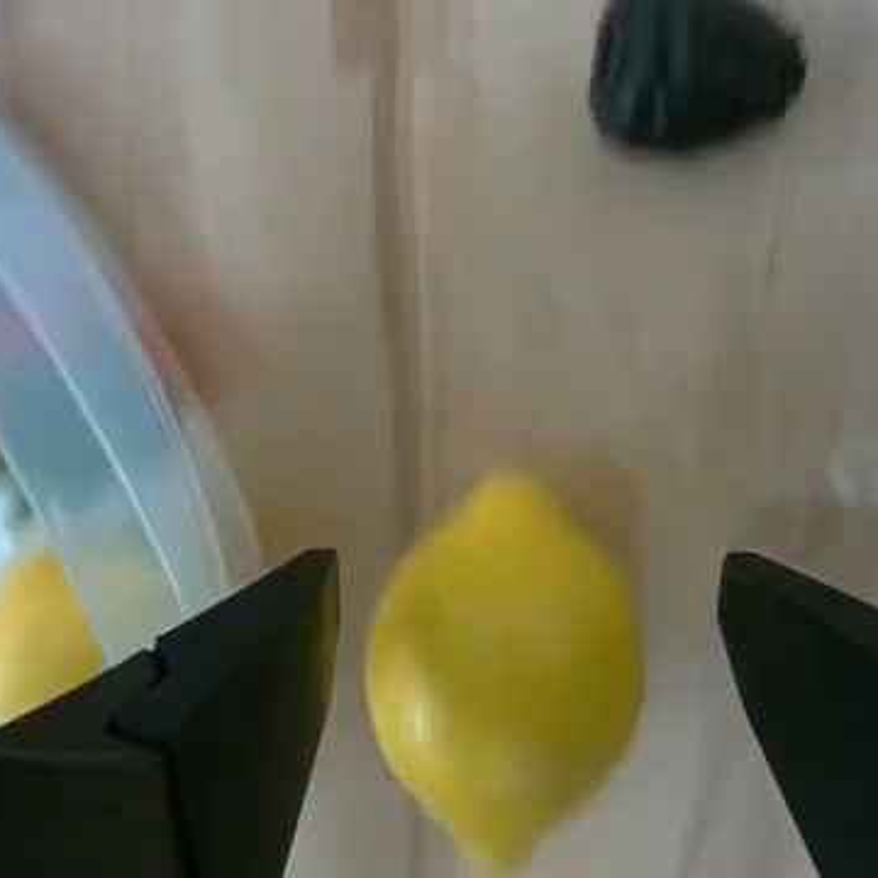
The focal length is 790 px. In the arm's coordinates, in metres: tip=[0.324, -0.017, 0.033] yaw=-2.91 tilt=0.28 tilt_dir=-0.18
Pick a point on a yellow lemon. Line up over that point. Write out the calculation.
Yellow lemon: pixel (506, 647)
Going straight down, the gripper lands at: (559, 528)
Error right in the picture ≈ -0.005 m
Error up in the picture ≈ -0.013 m
Picture right, in the arm's axes = (cos(yaw), sin(yaw)) = (cos(-2.91), sin(-2.91)) = (-0.973, -0.230)
Picture up, in the arm's axes = (-sin(yaw), cos(yaw)) = (0.230, -0.973)
Move = error right × picture right + error up × picture up = -0.005 × (-0.973, -0.230) + (-0.013) × (0.230, -0.973) = (0.002, 0.014) m
Target = tip + move = (0.324, -0.017) + (0.002, 0.014) = (0.326, -0.003) m
Length of the move = √(0.002² + 0.014²) = 0.014 m
Lined up before the move (within 0.02 m)? 0.014 < 0.02, so yes
